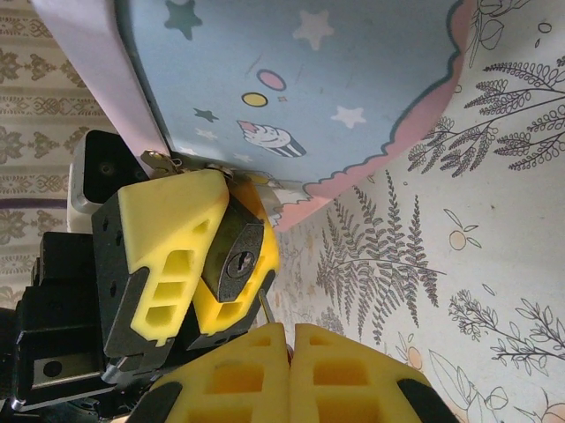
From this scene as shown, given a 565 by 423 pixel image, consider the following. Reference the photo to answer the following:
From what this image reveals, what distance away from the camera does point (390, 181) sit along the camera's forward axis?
17.7cm

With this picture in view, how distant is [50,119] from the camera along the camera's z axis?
2.037 ft

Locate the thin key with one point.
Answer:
(264, 307)

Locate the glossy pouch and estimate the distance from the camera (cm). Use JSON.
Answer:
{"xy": [335, 79], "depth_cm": 6.3}

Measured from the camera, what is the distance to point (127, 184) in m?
0.188

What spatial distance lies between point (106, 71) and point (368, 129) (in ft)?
0.192

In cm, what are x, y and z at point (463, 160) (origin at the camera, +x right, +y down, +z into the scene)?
(6.7, -1.9, 12.8)

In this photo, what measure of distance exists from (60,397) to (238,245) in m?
0.093

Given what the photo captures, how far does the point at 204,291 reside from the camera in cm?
13.1

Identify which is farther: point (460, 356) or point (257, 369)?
point (460, 356)

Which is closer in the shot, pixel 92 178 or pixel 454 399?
pixel 454 399

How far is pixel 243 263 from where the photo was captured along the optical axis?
118 mm

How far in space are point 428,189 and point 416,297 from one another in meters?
0.052

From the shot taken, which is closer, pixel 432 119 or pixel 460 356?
pixel 432 119

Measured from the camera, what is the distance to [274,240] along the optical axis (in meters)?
0.134

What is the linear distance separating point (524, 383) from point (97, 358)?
15.3cm

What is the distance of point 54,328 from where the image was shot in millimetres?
131

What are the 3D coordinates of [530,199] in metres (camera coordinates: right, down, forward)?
(0.074, -0.004, 0.103)

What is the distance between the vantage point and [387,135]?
2.78 inches
